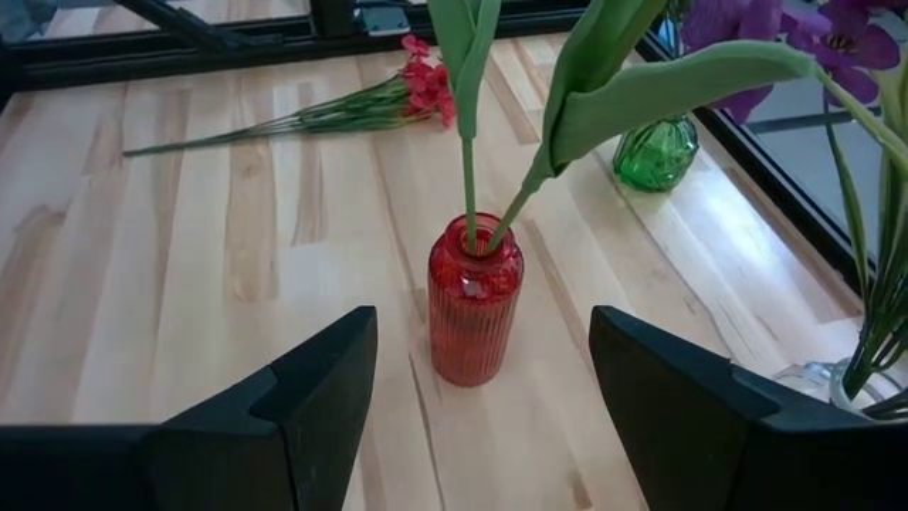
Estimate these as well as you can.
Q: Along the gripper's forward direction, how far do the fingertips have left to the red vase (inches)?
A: 4.6 in
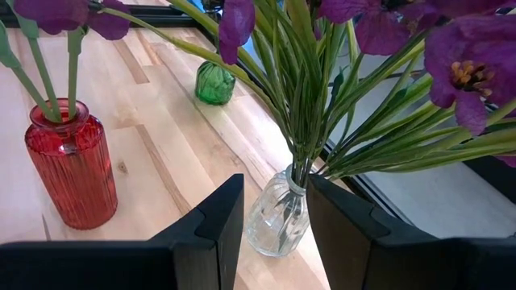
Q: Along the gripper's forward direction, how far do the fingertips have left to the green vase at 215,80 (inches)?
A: 13.2 in
